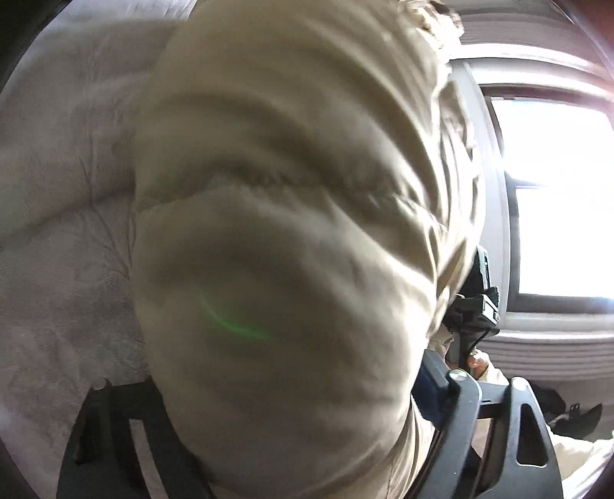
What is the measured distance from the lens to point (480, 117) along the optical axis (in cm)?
84.9

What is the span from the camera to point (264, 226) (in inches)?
1.81

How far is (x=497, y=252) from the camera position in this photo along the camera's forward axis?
3.007ft

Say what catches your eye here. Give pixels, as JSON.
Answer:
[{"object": "bulky cream padded garment", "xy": [291, 215]}]

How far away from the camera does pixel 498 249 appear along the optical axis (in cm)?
91.2

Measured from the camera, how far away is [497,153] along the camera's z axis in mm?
849

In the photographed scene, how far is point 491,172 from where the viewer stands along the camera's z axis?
34.91 inches
